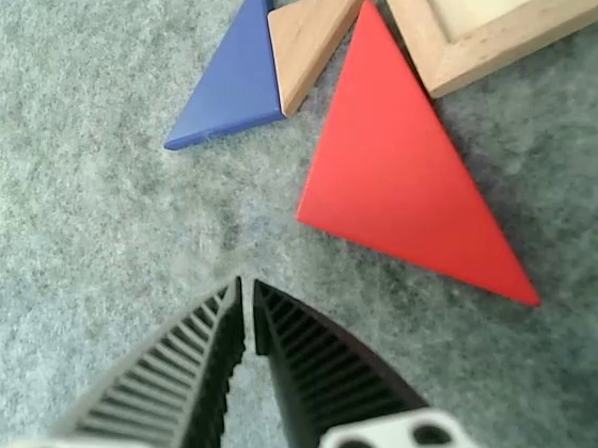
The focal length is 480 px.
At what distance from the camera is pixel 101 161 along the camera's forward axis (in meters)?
0.159

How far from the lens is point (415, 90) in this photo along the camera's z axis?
0.391ft

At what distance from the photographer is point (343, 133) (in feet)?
0.408

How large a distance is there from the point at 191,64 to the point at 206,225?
0.051 m

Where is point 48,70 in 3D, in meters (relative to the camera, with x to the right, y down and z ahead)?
(-0.091, -0.056, 0.172)

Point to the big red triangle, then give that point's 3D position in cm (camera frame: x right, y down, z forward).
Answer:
(400, 184), at (2.5, -1.0, 11.9)

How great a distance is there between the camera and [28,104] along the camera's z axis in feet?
0.575

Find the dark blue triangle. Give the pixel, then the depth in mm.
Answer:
(236, 81), 137 mm

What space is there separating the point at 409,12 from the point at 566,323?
0.270 ft

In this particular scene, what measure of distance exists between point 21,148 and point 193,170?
7.6 cm

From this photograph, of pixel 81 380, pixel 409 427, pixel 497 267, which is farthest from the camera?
pixel 81 380

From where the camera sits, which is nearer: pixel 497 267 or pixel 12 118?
pixel 497 267

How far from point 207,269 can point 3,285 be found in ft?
0.282

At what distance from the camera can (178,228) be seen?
147 mm

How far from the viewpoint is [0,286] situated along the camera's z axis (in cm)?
17.5

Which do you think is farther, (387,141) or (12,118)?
(12,118)

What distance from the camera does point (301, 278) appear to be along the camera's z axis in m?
0.135

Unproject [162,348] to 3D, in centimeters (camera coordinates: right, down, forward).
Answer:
(-2.8, 2.5, 9.9)

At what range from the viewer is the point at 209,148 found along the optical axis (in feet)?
0.474
